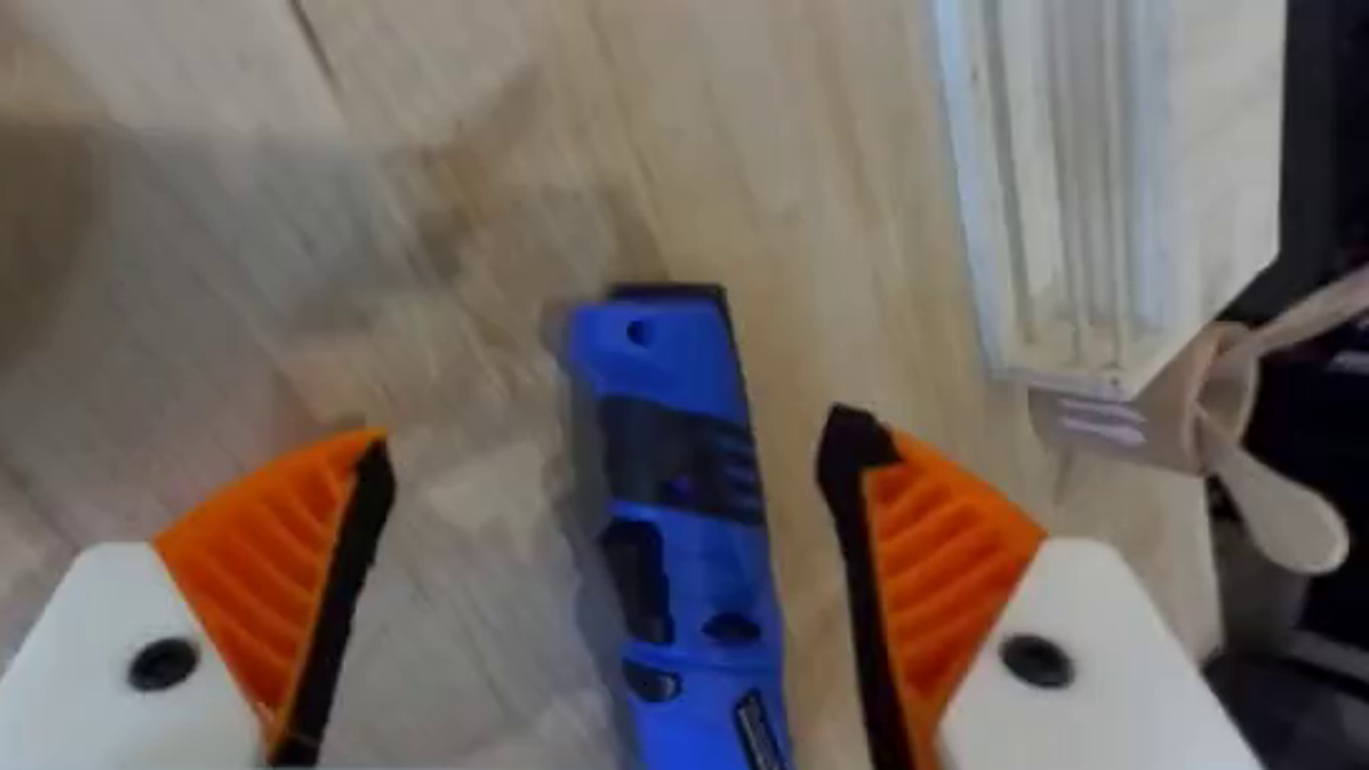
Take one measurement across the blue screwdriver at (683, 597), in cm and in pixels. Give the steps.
True size ≈ 4.0 cm
Edge pixels: (618, 608), (772, 584)
Size in pixels = √((772 - 618)² + (608 - 584)²) = 156 px
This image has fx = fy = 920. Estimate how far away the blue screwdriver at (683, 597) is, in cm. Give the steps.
Distance from the camera = focal length · true size / size in pixels = 920 · 4.0 / 156 = 23.6 cm
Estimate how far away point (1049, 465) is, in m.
0.417
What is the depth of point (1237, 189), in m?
0.347
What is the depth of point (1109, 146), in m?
0.302
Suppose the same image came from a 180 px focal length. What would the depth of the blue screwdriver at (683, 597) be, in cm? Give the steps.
Distance from the camera = focal length · true size / size in pixels = 180 · 4.0 / 156 = 4.6 cm
